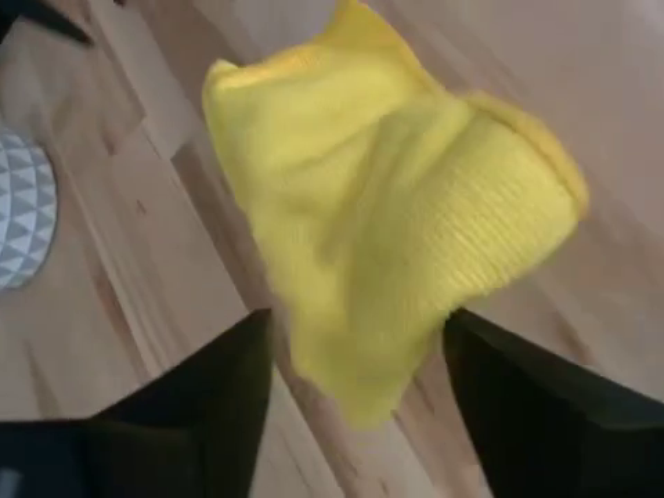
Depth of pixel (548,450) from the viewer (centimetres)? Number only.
6.6
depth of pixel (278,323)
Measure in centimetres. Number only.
23.8
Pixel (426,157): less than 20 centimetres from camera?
Yep
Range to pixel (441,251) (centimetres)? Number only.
10.8
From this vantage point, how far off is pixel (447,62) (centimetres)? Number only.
20.6
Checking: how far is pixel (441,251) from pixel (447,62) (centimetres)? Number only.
13.3
